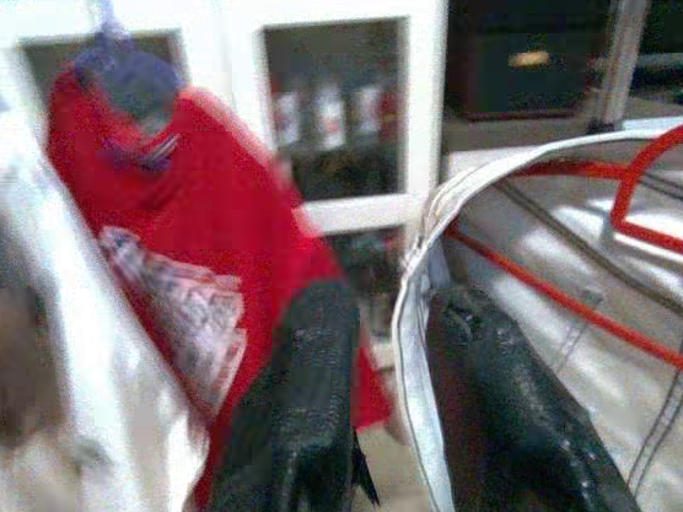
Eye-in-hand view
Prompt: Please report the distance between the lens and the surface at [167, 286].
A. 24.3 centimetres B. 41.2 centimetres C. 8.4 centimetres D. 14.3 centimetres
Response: B

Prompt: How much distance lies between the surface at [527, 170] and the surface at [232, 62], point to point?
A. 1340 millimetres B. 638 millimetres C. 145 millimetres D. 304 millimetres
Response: B

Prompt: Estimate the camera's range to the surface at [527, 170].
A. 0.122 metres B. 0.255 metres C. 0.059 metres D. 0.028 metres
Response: B

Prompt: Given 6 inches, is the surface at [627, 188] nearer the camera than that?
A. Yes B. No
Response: B

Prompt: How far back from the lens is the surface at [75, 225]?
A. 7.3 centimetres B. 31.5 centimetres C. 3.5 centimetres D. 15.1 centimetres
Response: B

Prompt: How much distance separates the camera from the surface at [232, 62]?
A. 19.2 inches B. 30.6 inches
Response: B

